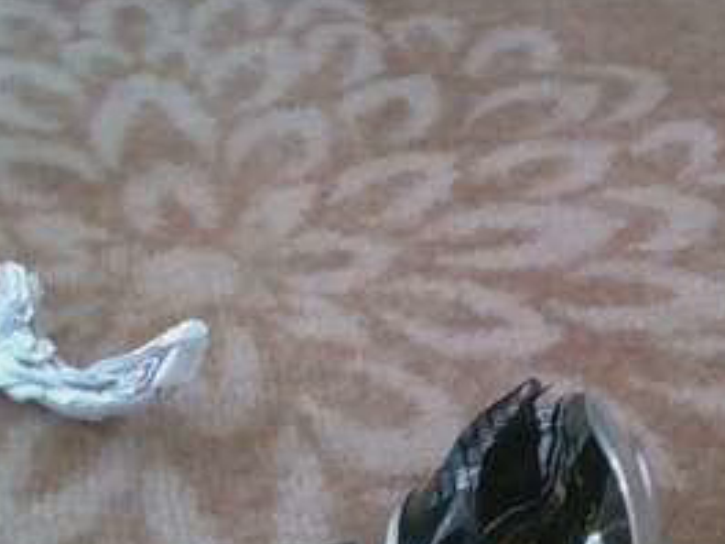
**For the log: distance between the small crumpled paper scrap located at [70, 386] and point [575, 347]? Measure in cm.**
13.7 cm

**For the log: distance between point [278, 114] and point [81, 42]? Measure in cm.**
9.8 cm

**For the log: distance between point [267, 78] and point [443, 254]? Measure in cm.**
13.1 cm

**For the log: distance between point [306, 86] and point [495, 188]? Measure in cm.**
9.8 cm

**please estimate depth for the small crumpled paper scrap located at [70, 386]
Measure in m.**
0.285 m

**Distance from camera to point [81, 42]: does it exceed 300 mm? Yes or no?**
yes

